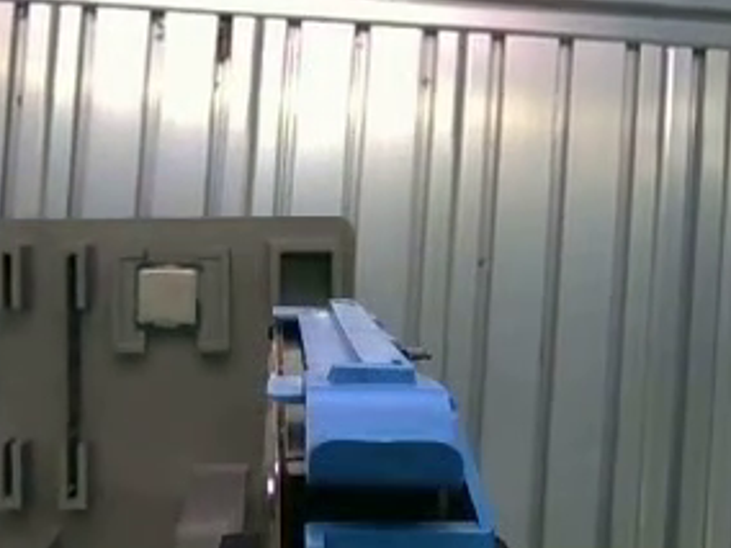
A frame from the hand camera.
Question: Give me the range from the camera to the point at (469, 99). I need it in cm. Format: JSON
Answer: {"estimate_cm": 59.7}

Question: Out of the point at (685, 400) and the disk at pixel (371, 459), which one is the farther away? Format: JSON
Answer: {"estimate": "point at (685, 400)"}

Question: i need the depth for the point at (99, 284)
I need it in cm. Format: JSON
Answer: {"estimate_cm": 57.3}

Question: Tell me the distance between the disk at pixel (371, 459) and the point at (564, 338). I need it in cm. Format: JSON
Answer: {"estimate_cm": 50.2}

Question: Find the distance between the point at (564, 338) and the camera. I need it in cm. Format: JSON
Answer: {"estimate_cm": 60.8}

